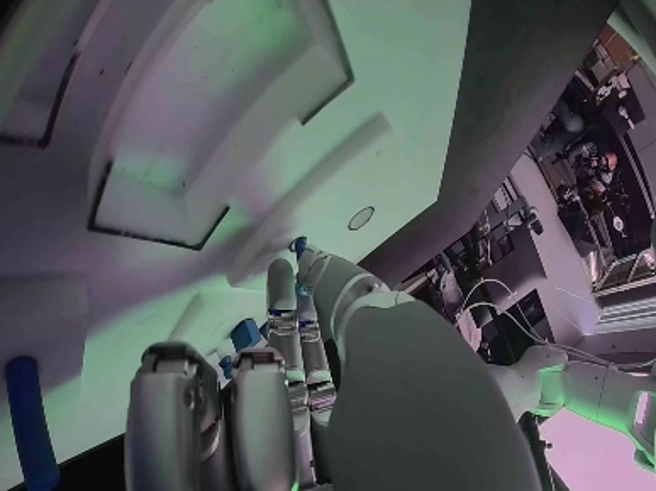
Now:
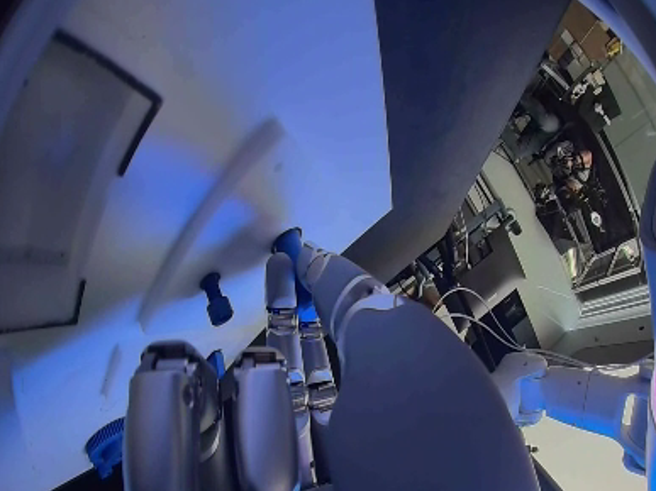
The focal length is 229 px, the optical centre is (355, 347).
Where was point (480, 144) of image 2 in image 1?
[515, 147]
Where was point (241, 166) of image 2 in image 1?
[350, 146]
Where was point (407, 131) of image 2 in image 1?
[462, 134]
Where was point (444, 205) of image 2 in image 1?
[476, 201]
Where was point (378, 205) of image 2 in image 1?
[428, 196]
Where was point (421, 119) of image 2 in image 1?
[473, 124]
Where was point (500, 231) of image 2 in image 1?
[523, 229]
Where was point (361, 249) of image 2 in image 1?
[400, 238]
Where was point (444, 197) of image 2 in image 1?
[477, 193]
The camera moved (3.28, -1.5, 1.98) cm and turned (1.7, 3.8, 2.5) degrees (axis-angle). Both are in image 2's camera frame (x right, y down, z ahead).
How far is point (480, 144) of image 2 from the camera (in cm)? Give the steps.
Same point in image 1: (515, 147)
Lens distortion: too large to triangulate
Estimated depth: about 20.4 cm
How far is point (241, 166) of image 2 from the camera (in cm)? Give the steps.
Same point in image 1: (350, 146)
Lens distortion: too large to triangulate
Estimated depth: about 7.2 cm
